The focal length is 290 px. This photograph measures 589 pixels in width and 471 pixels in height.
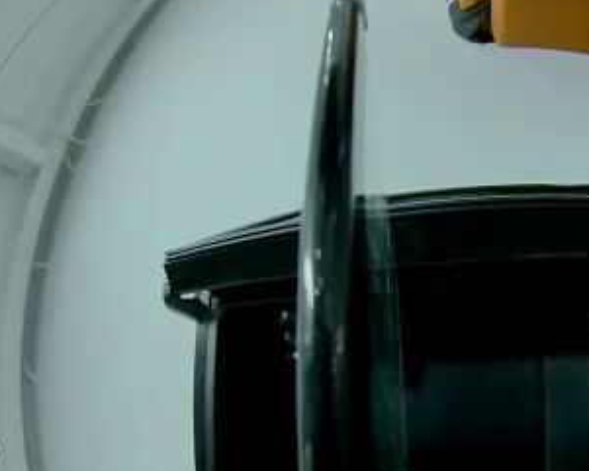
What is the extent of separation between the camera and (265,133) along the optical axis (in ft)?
3.253

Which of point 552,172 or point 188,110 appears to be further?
point 188,110

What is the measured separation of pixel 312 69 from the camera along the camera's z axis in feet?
3.422

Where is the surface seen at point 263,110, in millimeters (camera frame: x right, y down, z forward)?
(-116, -420, 1057)

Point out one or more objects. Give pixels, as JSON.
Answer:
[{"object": "black-rimmed glass shelf", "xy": [343, 313]}]

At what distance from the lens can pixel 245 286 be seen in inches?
11.63

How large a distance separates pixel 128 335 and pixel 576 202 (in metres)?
1.161

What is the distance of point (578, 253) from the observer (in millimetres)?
151

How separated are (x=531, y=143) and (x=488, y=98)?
169 millimetres

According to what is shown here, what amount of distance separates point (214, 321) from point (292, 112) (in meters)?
0.808

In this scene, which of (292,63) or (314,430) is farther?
(292,63)

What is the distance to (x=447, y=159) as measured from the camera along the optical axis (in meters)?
0.604

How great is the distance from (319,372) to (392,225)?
17.1 centimetres

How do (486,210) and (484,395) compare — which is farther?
(484,395)

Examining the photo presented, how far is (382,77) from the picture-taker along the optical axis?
811 millimetres

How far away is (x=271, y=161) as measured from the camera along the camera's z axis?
3.014 feet

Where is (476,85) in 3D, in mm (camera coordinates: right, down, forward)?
(419, -415, 662)

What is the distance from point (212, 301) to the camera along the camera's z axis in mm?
335
